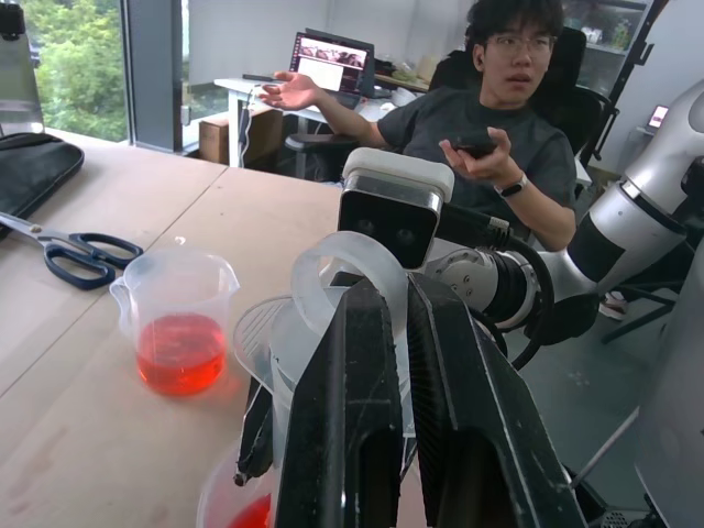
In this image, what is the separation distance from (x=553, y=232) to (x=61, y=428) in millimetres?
847

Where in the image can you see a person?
(484,121)

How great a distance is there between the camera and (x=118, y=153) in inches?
28.33

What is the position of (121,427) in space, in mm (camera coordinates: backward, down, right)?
(-290, 107, -154)

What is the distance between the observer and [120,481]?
0.846ft

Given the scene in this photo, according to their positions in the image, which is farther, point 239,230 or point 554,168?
point 554,168

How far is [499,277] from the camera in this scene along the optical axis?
31.0cm

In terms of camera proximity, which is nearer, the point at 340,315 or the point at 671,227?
the point at 340,315

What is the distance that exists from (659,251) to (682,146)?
2.90 inches

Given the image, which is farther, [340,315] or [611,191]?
[611,191]

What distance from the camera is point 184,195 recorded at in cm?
62.6

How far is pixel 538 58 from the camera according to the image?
88.6 centimetres

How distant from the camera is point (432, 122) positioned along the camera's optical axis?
1000 mm

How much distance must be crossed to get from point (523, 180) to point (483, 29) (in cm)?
33.8

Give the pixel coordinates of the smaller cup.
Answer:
(177,330)

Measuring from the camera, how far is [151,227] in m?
0.529

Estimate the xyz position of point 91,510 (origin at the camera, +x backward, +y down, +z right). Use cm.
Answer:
(-24.0, 13.5, -14.4)

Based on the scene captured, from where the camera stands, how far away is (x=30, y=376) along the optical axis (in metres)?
0.310

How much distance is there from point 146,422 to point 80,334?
0.367 ft
